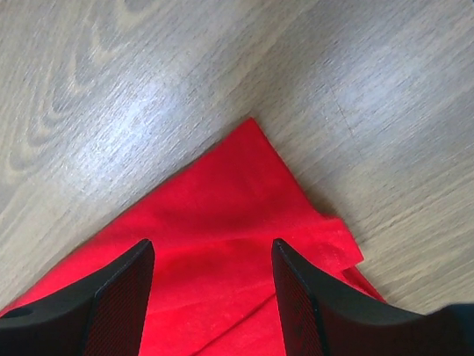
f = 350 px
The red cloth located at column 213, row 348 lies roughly 5.7in from the fingertips.
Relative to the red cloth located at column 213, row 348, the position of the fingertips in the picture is higher.
